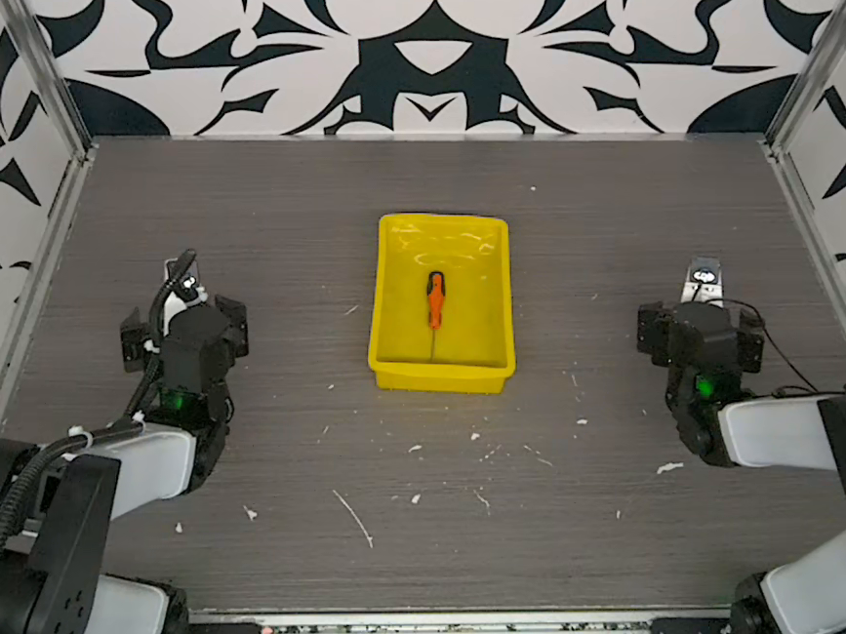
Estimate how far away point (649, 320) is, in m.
0.900
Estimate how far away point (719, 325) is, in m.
0.738
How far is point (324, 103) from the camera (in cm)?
123.0
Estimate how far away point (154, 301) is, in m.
0.660
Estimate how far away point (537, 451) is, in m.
0.901
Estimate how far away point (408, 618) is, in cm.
78.4
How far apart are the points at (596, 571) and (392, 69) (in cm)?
75.7
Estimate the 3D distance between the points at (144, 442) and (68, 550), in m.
0.151
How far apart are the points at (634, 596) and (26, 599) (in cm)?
62.6
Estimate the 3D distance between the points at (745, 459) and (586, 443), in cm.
26.4
